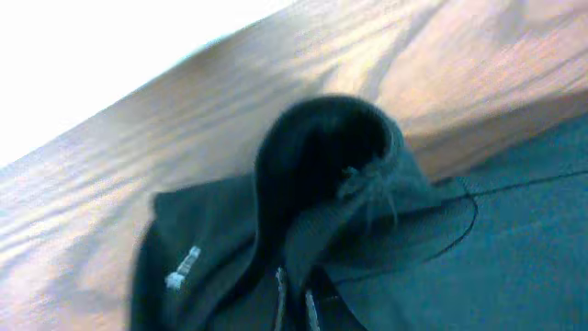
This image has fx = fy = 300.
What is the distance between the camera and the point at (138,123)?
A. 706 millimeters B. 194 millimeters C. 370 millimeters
B.
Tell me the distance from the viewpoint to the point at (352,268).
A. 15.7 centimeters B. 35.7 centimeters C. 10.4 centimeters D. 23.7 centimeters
A.
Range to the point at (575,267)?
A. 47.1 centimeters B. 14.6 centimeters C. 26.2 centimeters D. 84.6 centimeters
B.
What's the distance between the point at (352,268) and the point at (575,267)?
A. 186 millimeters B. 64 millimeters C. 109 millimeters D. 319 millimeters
C.
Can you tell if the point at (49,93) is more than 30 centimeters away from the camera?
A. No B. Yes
A.
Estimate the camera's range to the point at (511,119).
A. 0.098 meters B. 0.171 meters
B.
